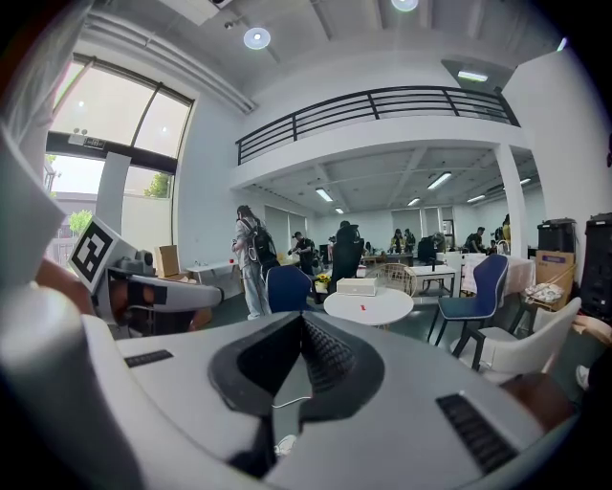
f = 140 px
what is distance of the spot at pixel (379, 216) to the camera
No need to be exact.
approximately 5.1m
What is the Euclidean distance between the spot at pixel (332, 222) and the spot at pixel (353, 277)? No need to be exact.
approximately 4.1m
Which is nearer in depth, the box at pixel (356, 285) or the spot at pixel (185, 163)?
the box at pixel (356, 285)
